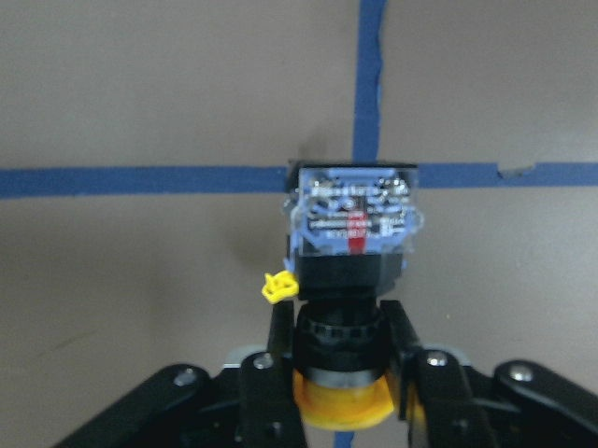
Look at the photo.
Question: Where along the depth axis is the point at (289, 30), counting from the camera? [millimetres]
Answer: 144

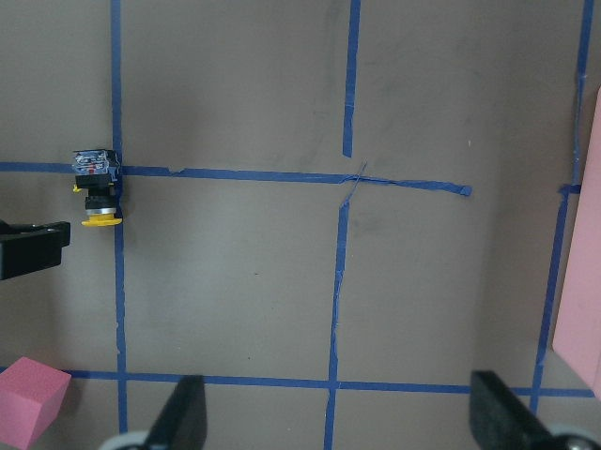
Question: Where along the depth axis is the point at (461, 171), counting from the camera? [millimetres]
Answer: 467

